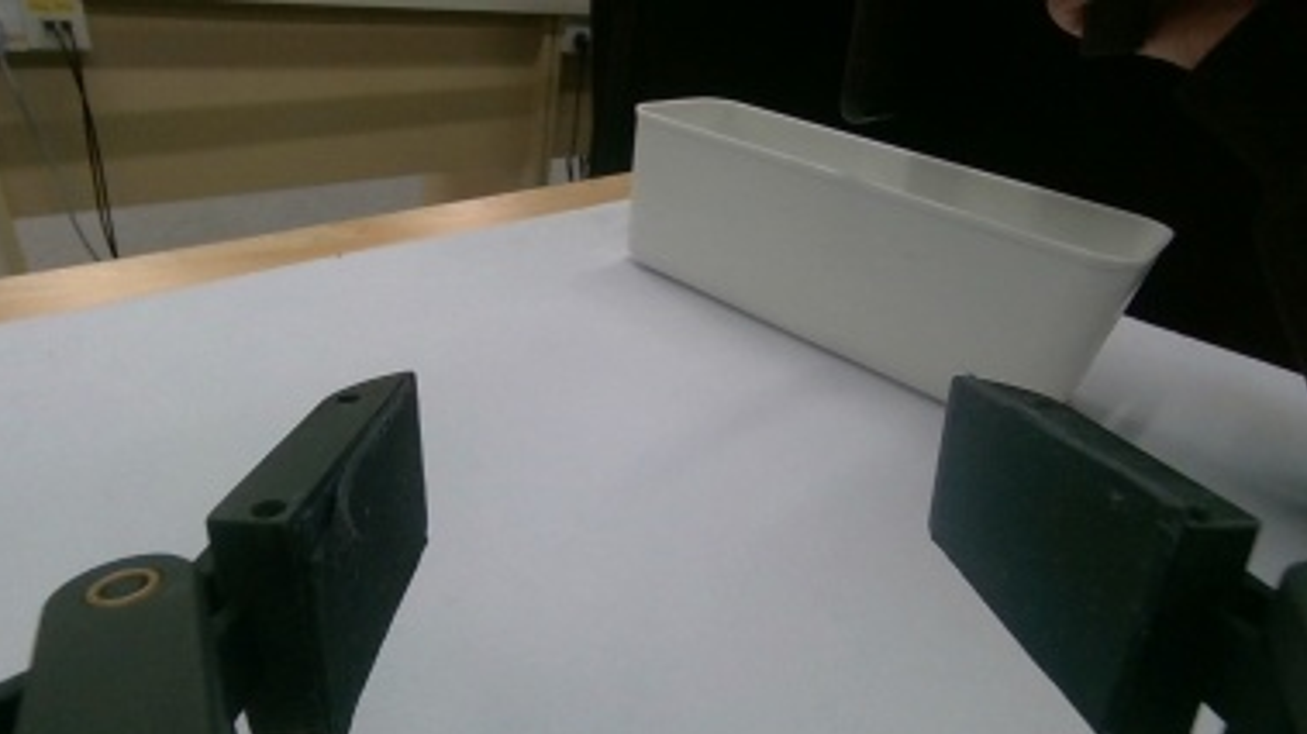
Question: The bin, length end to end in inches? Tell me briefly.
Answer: Approximately 10 in.

